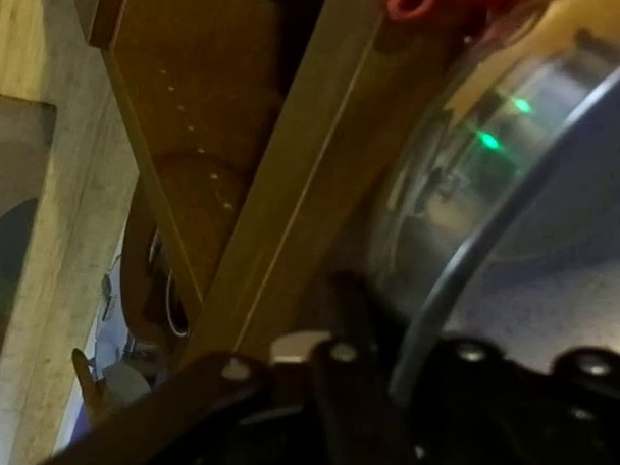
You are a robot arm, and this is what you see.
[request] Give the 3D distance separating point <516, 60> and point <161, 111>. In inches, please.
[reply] Approximately 14.7 in.
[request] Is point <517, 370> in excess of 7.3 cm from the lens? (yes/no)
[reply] yes
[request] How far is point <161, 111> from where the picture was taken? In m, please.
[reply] The depth is 0.476 m.
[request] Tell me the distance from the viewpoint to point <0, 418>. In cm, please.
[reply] That's 214.7 cm.
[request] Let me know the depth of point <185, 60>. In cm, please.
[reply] Looks like 56.9 cm.
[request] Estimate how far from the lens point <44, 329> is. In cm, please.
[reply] I'd estimate 202.6 cm.
